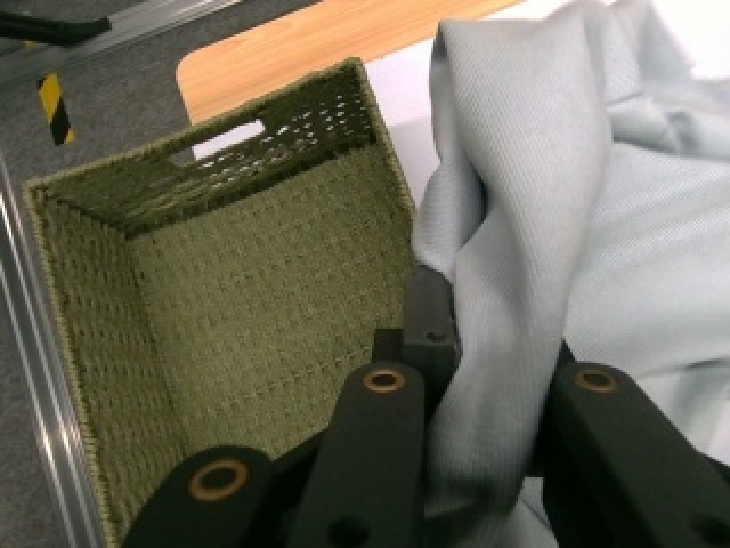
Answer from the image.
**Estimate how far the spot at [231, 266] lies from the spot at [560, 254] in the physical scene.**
16.1 in

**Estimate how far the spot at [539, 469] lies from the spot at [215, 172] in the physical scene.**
15.9 in

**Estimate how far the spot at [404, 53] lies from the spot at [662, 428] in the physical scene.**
18.7 in

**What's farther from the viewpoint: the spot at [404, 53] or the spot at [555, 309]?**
I'd go with the spot at [404, 53].

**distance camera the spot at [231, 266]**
The camera is 18.1 in from the spot at [231, 266].

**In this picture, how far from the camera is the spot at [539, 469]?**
Roughly 3.1 in.

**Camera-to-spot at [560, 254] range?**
Maybe 3.1 in.

